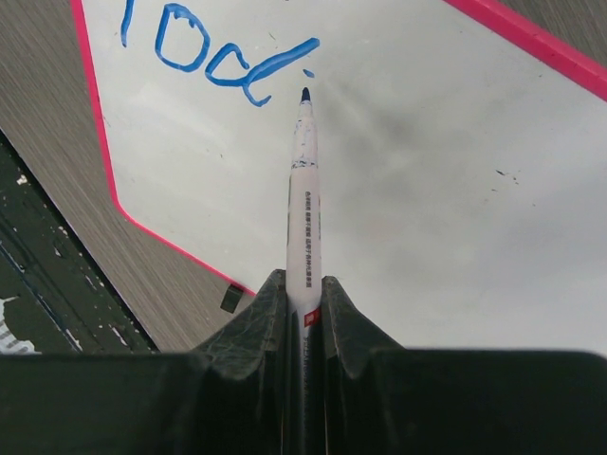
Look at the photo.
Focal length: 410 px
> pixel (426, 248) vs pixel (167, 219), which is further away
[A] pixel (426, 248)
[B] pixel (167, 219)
B
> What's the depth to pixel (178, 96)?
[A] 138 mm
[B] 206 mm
B
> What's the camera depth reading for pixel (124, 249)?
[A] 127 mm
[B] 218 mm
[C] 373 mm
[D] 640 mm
C
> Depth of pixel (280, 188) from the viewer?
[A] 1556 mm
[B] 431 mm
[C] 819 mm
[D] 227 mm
D
